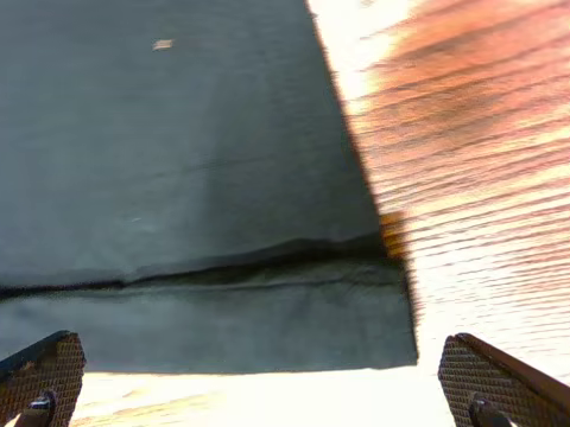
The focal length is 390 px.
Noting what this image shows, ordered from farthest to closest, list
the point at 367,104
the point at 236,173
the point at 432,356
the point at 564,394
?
the point at 432,356 > the point at 236,173 > the point at 367,104 > the point at 564,394

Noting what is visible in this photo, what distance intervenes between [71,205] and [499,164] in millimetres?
171

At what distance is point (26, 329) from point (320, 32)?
0.222 metres

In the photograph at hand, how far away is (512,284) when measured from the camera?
0.147 metres

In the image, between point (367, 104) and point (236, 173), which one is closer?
point (367, 104)

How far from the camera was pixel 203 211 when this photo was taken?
0.516 feet

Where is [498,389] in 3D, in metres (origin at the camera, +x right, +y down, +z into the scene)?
(0.041, 0.034, 0.076)

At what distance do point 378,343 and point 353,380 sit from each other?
0.030 meters

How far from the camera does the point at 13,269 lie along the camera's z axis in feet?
0.649

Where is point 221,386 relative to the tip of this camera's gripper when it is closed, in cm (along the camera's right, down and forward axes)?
(-2.9, 6.0, 11.3)

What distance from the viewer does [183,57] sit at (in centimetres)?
12.9

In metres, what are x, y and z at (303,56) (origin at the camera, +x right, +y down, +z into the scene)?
(0.006, -0.050, 0.123)

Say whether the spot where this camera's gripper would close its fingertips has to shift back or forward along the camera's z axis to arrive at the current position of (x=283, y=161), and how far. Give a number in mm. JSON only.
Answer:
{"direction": "forward", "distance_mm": 46}

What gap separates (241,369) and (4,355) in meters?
0.155

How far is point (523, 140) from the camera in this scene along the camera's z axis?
0.403 feet

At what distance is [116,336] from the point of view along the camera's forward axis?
203 millimetres

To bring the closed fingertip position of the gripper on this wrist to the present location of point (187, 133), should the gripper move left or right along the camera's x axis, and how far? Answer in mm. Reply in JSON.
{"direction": "left", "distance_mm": 31}

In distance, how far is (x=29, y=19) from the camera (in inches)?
5.19

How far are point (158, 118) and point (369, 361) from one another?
0.450 ft

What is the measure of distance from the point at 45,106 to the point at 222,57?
7.8cm

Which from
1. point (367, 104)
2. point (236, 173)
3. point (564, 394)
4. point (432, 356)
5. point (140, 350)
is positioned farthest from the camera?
point (140, 350)

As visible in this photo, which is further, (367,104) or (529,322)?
(529,322)

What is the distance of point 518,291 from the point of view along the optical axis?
0.148 metres

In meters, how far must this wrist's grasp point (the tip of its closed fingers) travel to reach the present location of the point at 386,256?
0.075

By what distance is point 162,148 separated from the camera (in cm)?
14.7

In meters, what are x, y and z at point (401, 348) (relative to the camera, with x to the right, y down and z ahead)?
(0.050, 0.058, 0.169)

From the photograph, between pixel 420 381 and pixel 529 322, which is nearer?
pixel 529 322
